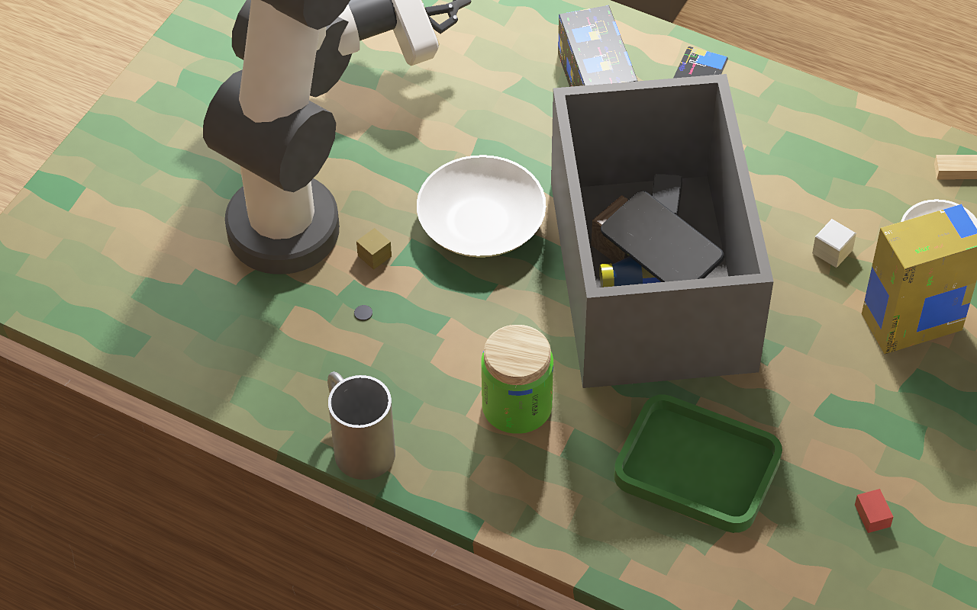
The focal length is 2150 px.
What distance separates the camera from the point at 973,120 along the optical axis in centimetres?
371.6

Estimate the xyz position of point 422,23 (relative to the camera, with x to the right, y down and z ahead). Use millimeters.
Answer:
(-79, -339, 2586)

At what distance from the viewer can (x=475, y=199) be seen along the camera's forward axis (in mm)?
2575

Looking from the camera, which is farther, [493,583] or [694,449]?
[694,449]

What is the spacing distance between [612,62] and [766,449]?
539mm

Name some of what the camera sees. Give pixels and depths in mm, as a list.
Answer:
- tray (698, 463): 2352 mm

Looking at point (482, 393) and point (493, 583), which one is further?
point (482, 393)

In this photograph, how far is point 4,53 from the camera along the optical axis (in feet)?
12.568

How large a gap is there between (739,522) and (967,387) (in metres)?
0.328

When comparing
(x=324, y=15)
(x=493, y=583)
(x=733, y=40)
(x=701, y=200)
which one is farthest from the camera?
(x=733, y=40)

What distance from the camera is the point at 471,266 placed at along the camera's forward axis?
252.0 cm

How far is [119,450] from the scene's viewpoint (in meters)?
2.075

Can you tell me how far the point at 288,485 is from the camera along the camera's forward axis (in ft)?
6.427

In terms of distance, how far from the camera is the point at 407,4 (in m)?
2.587

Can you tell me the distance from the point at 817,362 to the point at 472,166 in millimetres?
477

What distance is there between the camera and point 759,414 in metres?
2.393

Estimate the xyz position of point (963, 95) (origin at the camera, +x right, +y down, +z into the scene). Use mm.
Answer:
(827, -365, 3751)

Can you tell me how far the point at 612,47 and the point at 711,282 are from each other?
45.2 centimetres
